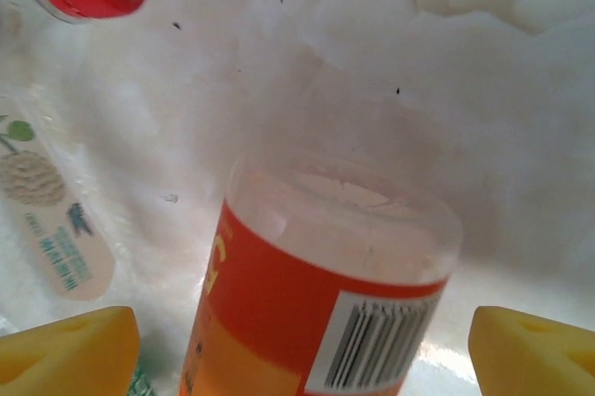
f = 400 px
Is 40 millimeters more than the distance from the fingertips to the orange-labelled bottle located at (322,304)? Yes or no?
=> Yes
